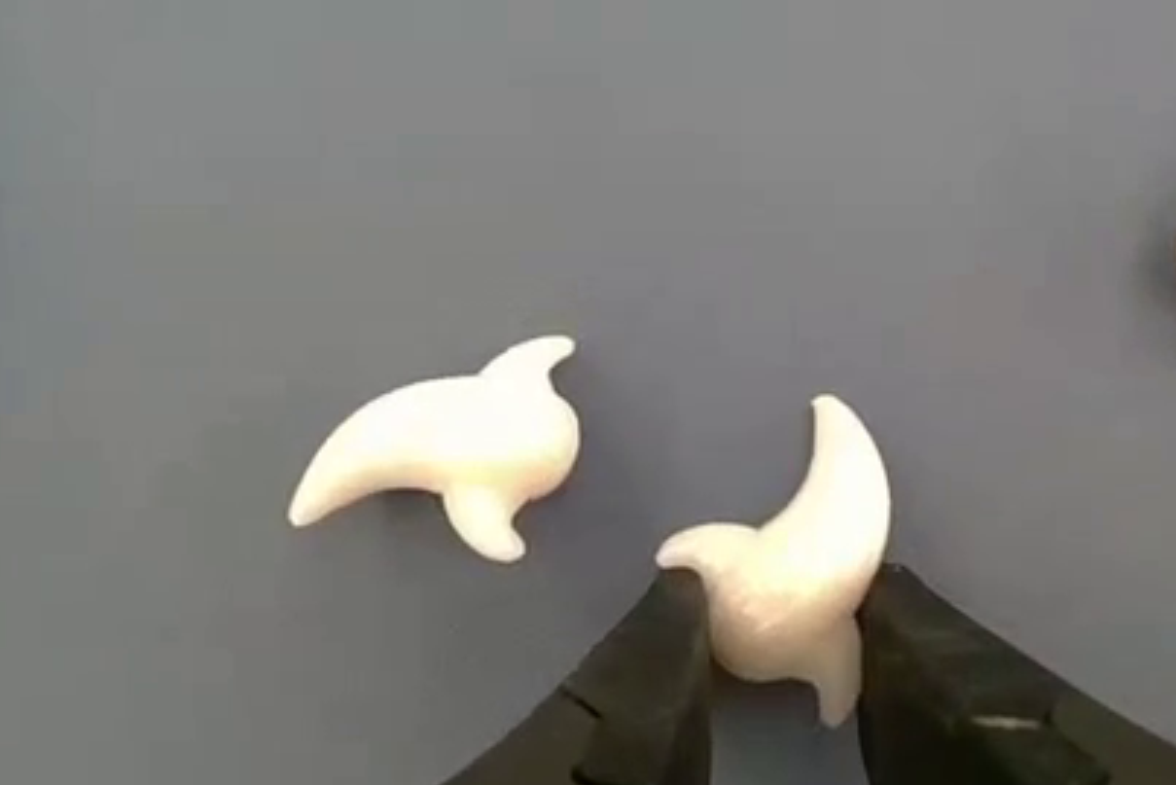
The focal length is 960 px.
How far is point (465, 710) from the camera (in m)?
0.11
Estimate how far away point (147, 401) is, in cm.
11.4
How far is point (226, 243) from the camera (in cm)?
11.4
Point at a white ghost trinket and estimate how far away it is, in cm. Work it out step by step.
Pixel: (789, 570)
Endpoints: (721, 663), (889, 501)
Apparent span = sqrt((889 - 721)^2 + (663 - 501)^2) = 233 px
True span ≈ 2.7 cm
Distance from the camera = focal length * true span / apparent span = 960 * 2.7 / 233 = 11.1 cm
